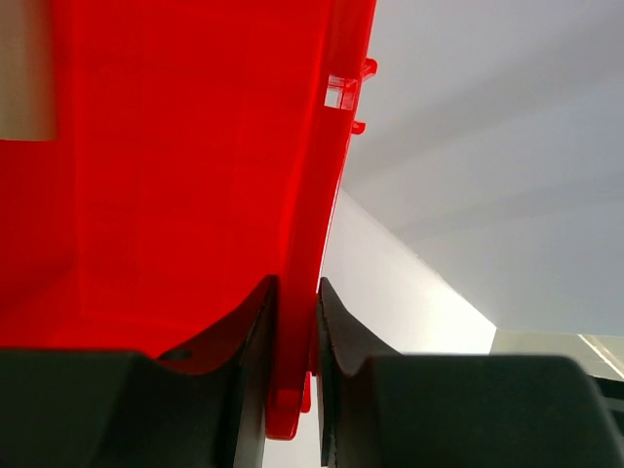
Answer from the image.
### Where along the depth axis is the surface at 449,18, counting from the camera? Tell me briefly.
Its depth is about 413 millimeters.

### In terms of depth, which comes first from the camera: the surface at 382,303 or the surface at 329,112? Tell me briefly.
The surface at 329,112, it seems.

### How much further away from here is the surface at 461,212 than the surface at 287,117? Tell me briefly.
493 millimeters farther.

